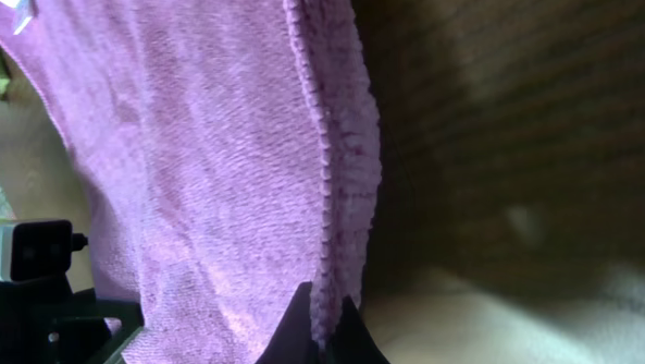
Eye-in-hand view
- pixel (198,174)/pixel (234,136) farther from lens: pixel (198,174)
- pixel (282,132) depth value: 110 millimeters
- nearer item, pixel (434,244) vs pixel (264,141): pixel (434,244)
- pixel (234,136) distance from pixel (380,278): 69 millimeters
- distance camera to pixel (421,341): 106 millimeters
